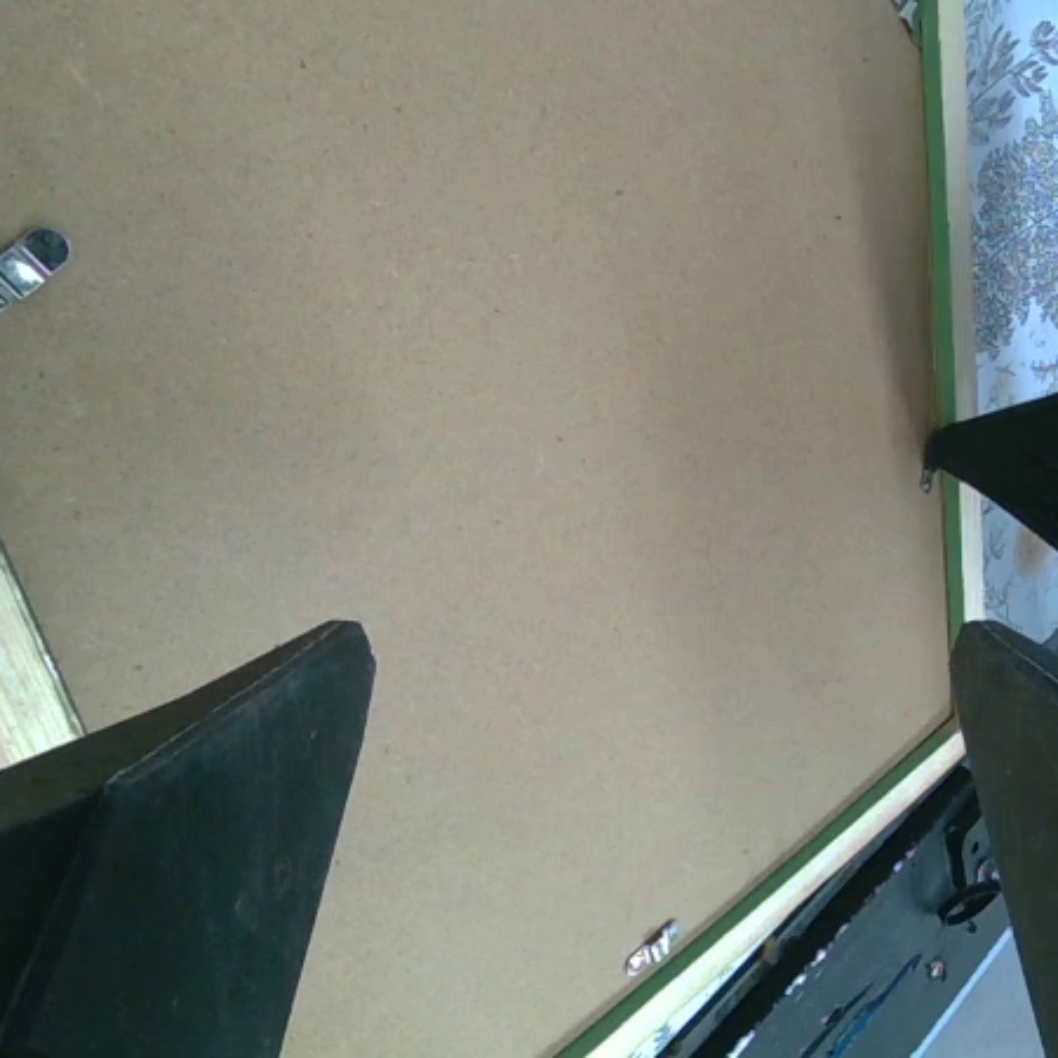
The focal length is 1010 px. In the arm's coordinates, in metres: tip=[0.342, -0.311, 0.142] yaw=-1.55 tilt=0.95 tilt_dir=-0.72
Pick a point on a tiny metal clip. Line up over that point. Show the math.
Tiny metal clip: at (34, 257)
Where the gripper would land: (313, 500)
Error right in the picture ≈ -0.050 m
Error up in the picture ≈ 0.055 m
Picture right, in the arm's axes = (cos(yaw), sin(yaw)) = (cos(-1.55), sin(-1.55)) = (0.021, -1.000)
Picture up, in the arm's axes = (-sin(yaw), cos(yaw)) = (1.000, 0.021)
Move = error right * picture right + error up * picture up = -0.050 * (0.021, -1.000) + 0.055 * (1.000, 0.021) = (0.054, 0.051) m
Goal = tip + move = (0.342, -0.311) + (0.054, 0.051) = (0.396, -0.260) m
Distance to move = sqrt(0.054^2 + 0.051^2) = 0.074 m
Lined up already (within 0.02 m)? 0.074 >= 0.02, so no
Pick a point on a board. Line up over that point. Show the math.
Board: at (464, 370)
Where the gripper would land: (313, 500)
Error right in the picture ≈ 0.042 m
Error up in the picture ≈ 0.028 m
Picture right, in the arm's axes = (cos(yaw), sin(yaw)) = (cos(-1.55), sin(-1.55)) = (0.021, -1.000)
Picture up, in the arm's axes = (-sin(yaw), cos(yaw)) = (1.000, 0.021)
Move = error right * picture right + error up * picture up = 0.042 * (0.021, -1.000) + 0.028 * (1.000, 0.021) = (0.029, -0.041) m
Goal = tip + move = (0.342, -0.311) + (0.029, -0.041) = (0.371, -0.352) m
Distance to move = sqrt(0.029^2 + (-0.041)^2) = 0.050 m
Lined up already (within 0.02 m)? 0.050 >= 0.02, so no
